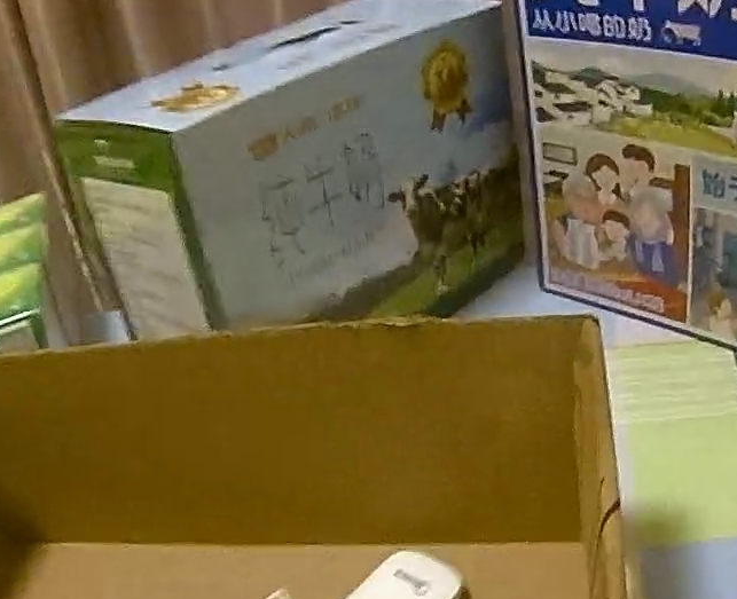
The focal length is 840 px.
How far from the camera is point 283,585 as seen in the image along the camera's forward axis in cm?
39.8

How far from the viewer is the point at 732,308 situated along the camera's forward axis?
0.490 meters

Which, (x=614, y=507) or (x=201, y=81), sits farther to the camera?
(x=201, y=81)

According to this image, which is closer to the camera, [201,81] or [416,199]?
[201,81]

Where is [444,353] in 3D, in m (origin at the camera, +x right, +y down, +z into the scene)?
(0.030, 0.022, 0.345)

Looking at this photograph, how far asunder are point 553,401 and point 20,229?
0.454m

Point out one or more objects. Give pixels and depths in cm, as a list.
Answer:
- green-and-white milk carton case [307,190]: 46.7 cm
- blue milk case [696,131]: 45.7 cm
- open cardboard box [259,384]: 36.7 cm

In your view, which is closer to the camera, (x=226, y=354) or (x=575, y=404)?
(x=575, y=404)

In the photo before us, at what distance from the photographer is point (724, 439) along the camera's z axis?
0.438 metres

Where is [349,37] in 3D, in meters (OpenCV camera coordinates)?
(-0.012, -0.160, 0.504)

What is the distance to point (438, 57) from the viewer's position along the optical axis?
0.519 meters

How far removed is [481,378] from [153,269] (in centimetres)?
21.3

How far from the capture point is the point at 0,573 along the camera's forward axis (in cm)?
43.6

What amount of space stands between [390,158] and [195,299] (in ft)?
0.476

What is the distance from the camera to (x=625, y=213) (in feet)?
1.706

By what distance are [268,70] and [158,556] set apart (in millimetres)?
268

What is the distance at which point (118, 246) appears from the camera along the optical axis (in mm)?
486

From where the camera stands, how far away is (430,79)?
0.520m
